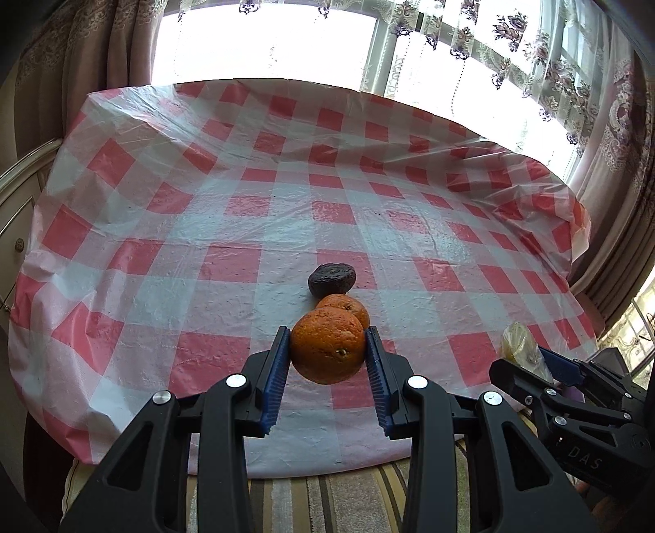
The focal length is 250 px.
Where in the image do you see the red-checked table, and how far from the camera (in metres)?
(245, 213), 0.299 metres

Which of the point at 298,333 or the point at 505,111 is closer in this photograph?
the point at 298,333

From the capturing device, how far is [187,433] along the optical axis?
0.06 meters

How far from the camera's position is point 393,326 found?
0.21 m

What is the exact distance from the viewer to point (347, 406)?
0.505ft

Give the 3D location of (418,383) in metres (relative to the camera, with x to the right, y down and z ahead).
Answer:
(0.029, 0.036, 0.073)

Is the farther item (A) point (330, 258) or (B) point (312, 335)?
(A) point (330, 258)

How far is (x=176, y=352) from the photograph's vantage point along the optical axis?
0.16 m

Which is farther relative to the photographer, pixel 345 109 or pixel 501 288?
pixel 345 109

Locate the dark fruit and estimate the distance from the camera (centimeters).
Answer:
(331, 280), 19.9 centimeters

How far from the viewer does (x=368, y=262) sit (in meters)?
0.27

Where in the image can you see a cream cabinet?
(16, 229)

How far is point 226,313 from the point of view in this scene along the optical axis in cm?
19.1

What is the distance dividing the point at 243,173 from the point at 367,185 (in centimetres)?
22.1

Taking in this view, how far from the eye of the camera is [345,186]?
415mm

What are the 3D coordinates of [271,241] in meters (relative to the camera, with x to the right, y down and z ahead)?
(-0.062, -0.034, 0.267)

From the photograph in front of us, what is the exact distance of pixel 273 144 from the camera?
0.45m

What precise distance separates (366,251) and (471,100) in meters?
0.69

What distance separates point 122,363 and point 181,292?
84 mm

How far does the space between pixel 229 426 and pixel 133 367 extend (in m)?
0.15
